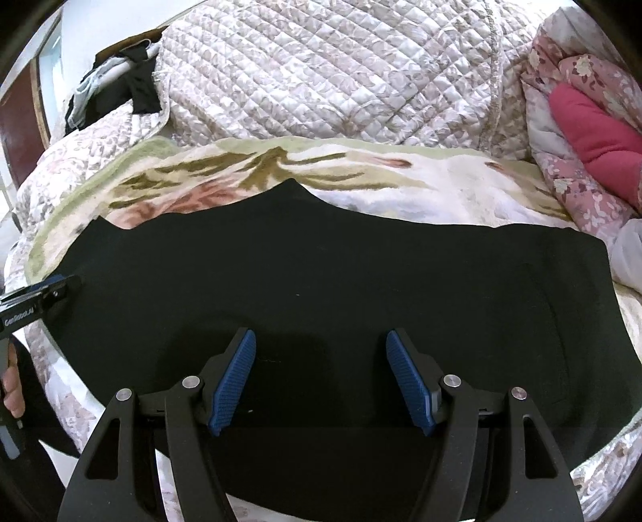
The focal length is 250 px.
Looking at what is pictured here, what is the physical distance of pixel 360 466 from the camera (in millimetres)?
80

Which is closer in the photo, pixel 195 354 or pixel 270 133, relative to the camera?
pixel 195 354

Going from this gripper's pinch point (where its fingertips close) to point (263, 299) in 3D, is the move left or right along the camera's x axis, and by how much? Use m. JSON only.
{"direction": "left", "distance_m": 0.035}

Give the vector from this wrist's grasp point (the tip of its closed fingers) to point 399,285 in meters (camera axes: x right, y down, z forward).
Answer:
(0.046, -0.027, 0.013)

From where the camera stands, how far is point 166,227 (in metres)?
0.220

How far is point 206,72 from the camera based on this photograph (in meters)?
0.399

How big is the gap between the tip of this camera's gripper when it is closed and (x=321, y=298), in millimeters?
24

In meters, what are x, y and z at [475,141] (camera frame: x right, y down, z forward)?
(0.311, -0.253, 0.372)

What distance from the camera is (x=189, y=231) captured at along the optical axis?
0.676 feet

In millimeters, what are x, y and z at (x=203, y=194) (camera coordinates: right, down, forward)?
(-151, -96, 286)

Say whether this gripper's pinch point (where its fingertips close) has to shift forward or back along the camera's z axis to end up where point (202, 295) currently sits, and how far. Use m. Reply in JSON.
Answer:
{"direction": "forward", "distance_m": 0.024}

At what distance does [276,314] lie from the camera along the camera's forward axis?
0.139 m

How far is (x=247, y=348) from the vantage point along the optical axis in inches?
4.11

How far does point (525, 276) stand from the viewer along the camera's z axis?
0.396 ft

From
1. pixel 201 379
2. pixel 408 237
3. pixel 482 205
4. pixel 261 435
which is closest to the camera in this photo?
pixel 201 379

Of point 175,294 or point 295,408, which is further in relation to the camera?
point 175,294

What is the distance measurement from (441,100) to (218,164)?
435 mm

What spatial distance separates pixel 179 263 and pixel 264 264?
0.076 meters

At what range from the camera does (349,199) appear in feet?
0.823

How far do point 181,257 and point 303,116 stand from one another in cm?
38.9

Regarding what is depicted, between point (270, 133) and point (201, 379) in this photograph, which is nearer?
point (201, 379)

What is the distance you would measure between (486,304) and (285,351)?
118 millimetres

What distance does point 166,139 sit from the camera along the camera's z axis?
0.473m

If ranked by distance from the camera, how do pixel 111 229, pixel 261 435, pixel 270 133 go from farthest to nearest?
1. pixel 270 133
2. pixel 111 229
3. pixel 261 435

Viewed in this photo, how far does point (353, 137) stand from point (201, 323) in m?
0.437

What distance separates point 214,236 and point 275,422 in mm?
155

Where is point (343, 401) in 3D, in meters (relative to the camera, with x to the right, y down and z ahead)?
(0.011, 0.062, 0.104)
